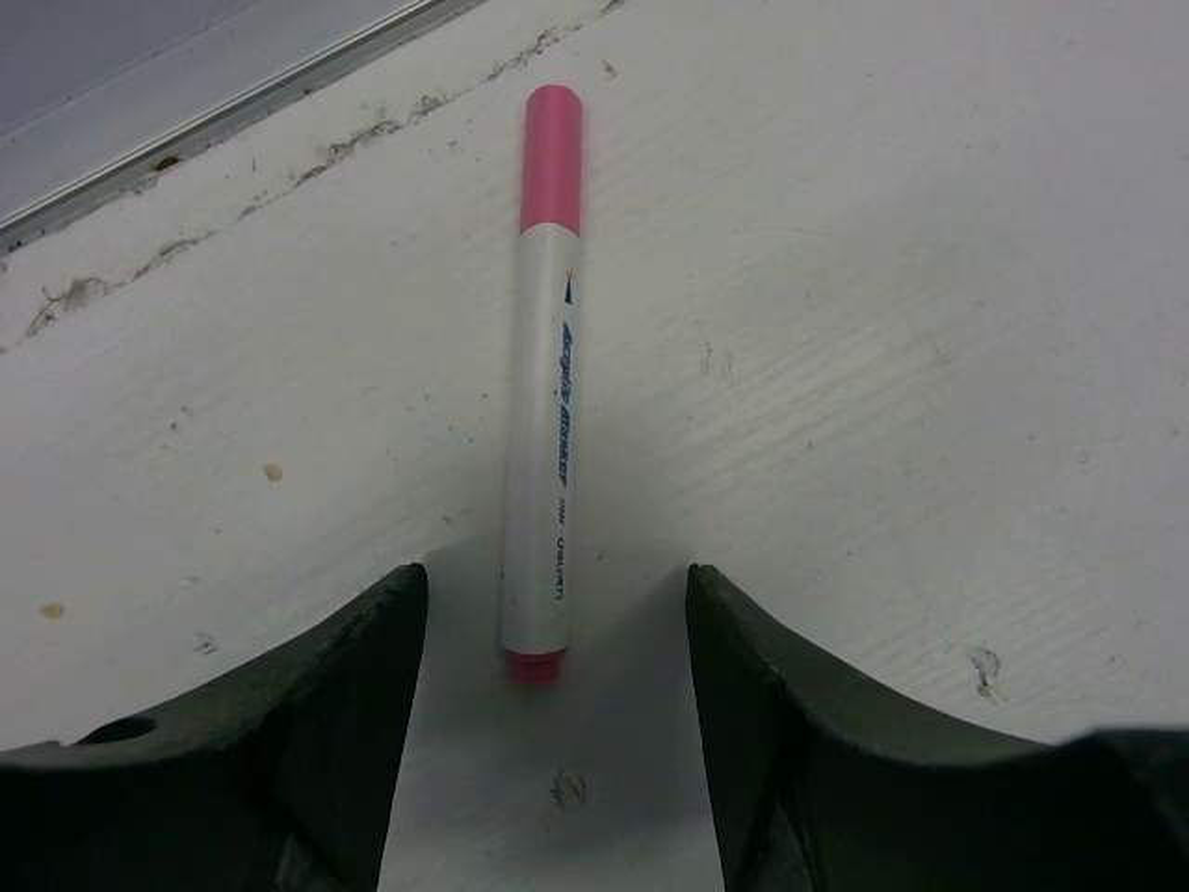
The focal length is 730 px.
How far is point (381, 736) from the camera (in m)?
0.109
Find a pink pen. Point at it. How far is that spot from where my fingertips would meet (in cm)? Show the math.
Where the fingertips would meet: pixel (566, 571), depth ≈ 14.8 cm
Pink pen: pixel (534, 617), depth ≈ 14.5 cm
Ahead = object depth - fingertip depth = 14.5 - 14.8 = -0.3 cm
Right of the fingertips ≈ -0.6 cm
Down from the fingertips ≈ 0.9 cm
Distance = sqrt(ahead^2 + right^2 + down^2) = sqrt((-0.3)^2 + (-0.6)^2 + 0.9^2) = 1.1 cm
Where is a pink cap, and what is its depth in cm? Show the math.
Pixel: (550, 199)
Edge pixels: (550, 221), (555, 85)
Span in pixels = sqrt((555 - 550)^2 + (221 - 85)^2) = 136 px
Real span ≈ 2.9 cm
Distance = focal length * real span / span in pixels = 730 * 2.9 / 136 = 15.6 cm
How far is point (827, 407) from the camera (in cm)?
15.4
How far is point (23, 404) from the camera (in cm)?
15.5
